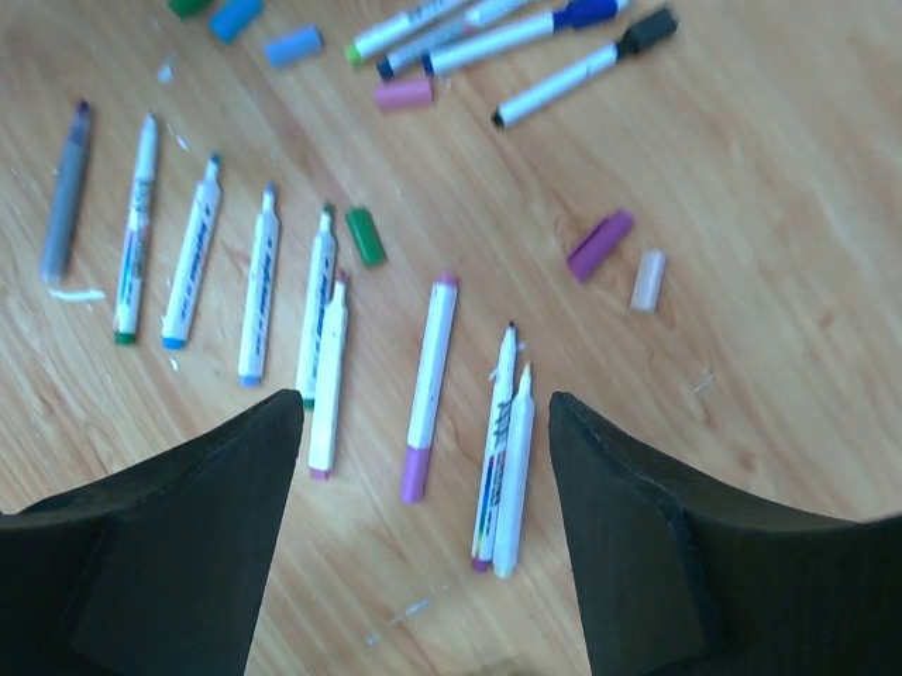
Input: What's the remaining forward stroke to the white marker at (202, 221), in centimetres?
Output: Around 15.9cm
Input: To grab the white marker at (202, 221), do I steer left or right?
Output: Left
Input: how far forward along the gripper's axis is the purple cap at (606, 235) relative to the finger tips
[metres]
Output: Around 0.139m
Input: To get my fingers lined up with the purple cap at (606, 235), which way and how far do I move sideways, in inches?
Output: 3.5in right
